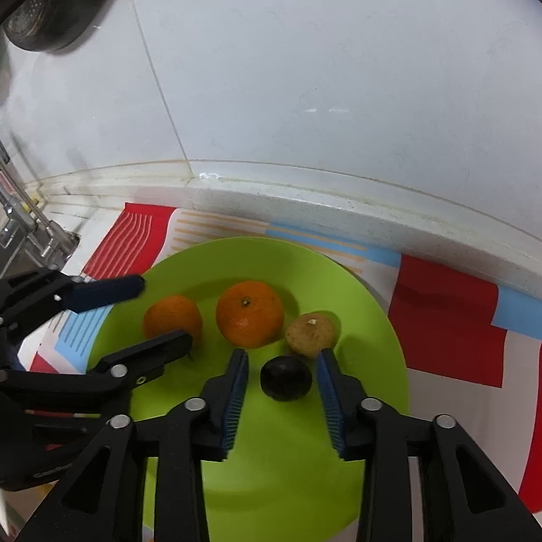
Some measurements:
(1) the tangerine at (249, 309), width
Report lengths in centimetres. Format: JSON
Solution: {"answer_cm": 4.0}
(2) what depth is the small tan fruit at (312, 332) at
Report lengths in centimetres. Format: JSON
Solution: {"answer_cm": 13.7}
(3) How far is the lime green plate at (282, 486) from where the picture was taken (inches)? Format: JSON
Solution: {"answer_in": 4.4}
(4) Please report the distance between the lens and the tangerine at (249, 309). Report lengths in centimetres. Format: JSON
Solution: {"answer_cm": 13.9}
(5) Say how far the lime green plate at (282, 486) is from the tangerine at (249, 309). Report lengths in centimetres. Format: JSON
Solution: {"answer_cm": 10.3}
